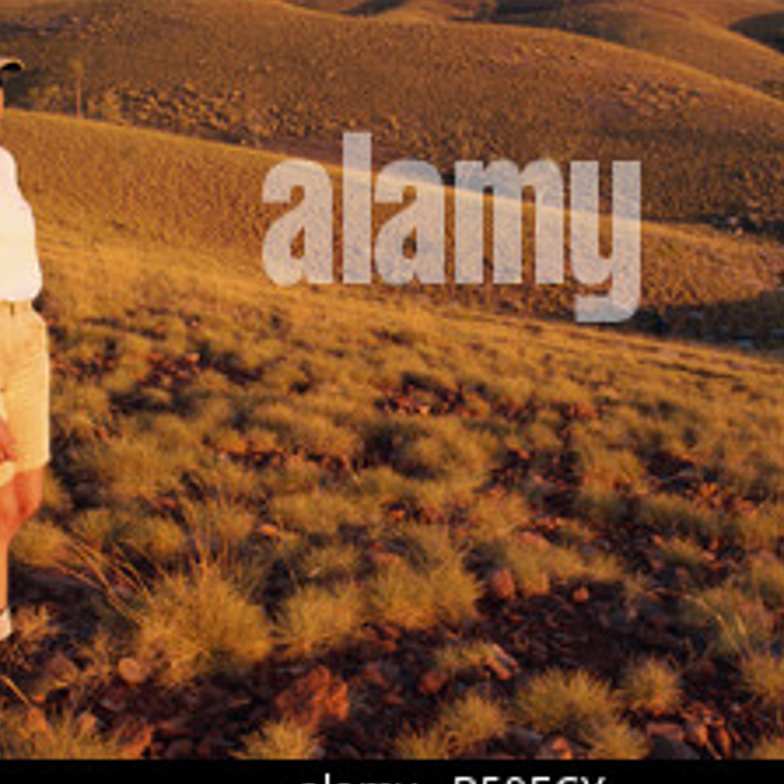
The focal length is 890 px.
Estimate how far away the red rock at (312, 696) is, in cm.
379.9
